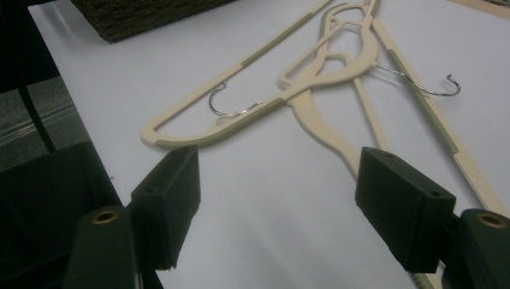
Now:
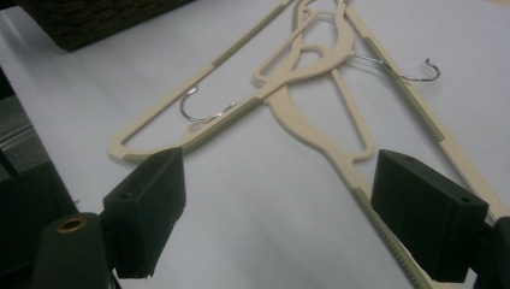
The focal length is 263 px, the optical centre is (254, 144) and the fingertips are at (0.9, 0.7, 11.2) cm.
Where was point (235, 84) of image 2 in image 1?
[261, 85]
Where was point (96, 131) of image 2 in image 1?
[132, 117]
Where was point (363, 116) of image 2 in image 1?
[381, 124]
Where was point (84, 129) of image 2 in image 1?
[121, 114]
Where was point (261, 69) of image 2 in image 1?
[287, 72]
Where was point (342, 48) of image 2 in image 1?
[365, 58]
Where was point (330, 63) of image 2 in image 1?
[353, 71]
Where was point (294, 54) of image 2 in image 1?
[319, 61]
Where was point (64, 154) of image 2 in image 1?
[102, 135]
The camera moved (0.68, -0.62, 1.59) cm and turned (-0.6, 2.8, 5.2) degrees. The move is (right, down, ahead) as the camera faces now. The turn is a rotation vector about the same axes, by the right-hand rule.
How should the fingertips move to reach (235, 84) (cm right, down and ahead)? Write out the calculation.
Match in image 1: (261, 85)
Lens distortion: small
With the camera's turn undone = (261, 85) rotated by (0.6, -2.8, -5.2) degrees = (243, 82)
Shift in x = 243 - 235 = 8 px, too small to triangulate
Estimated depth ~ 26.0 cm
Right of the camera = (x - centre x) * depth / focal length = (235 - 254) * 26.0 / 263 = -1.9 cm
Down from the camera = (y - centre y) * depth / focal length = (84 - 144) * 26.0 / 263 = -5.9 cm
From the fingertips = (right, down, depth) - fingertips = (-1.9, -5.9, 26.0) - (0.9, 0.7, 11.2) = (-2.8, -6.6, 14.8) cm
If I closed now, would that point be between the fingertips? no
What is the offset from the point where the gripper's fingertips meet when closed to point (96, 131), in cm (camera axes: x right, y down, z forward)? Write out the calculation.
Match in image 1: (132, 117)
Lens distortion: small
With the camera's turn undone = (132, 117) rotated by (0.6, -2.8, -5.2) degrees = (114, 126)
Shift in x = 114 - 96 = 18 px
Pixels from centre = 114 - 254 = -140 px
Depth = (focal length * move right - pixels from centre * move ahead) / shift = (263 * 0.68 - (-140) * 1.59) / 18 = (178.84 - (-222.6)) / 18 = 401.44 / 18 = 22.3 cm
Right of the camera = (x - centre x) * depth / focal length = (96 - 254) * 22.3 / 263 = -13.4 cm
Down from the camera = (y - centre y) * depth / focal length = (131 - 144) * 22.3 / 263 = -1.1 cm
From the fingertips = (right, down, depth) - fingertips = (-13.4, -1.1, 22.3) - (0.9, 0.7, 11.2) = (-14.3, -1.8, 11.1) cm
If I closed now, would that point be between the fingertips? no
